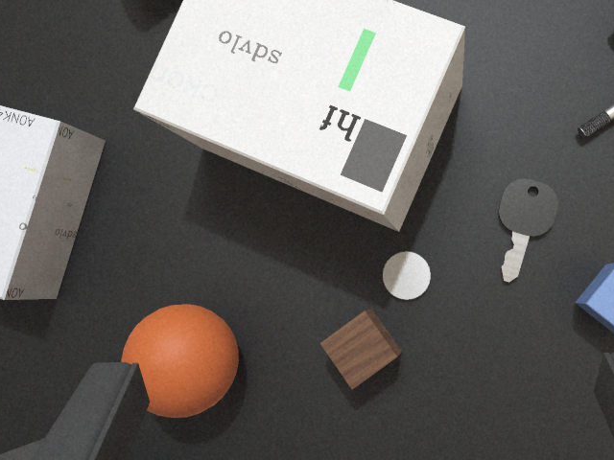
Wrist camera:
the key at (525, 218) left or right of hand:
right
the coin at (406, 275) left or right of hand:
right
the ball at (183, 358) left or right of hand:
left
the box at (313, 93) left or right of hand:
left
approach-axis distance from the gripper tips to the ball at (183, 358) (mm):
55
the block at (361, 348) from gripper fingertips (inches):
3.2
